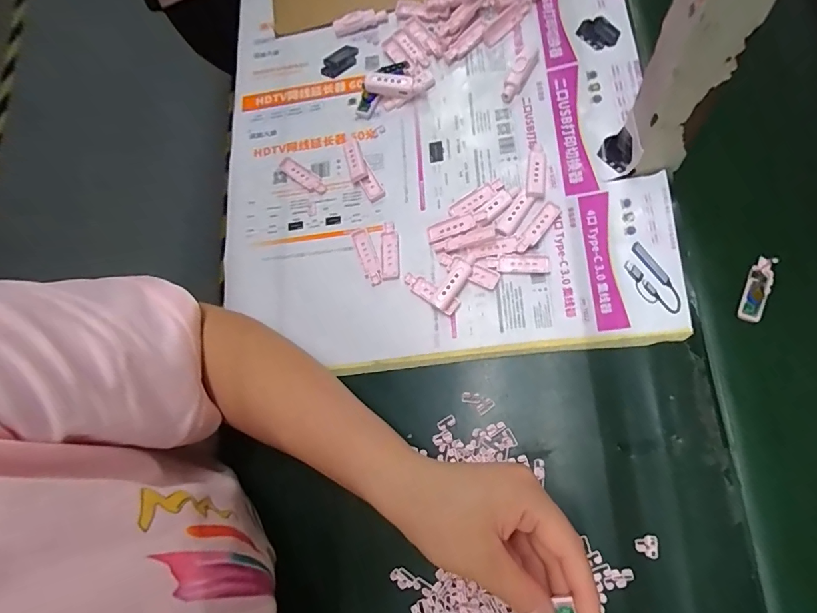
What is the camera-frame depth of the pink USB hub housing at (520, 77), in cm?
40.5
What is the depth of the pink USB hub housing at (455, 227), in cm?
38.3
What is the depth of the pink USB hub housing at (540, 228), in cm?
37.1
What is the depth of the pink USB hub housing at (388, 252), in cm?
38.5
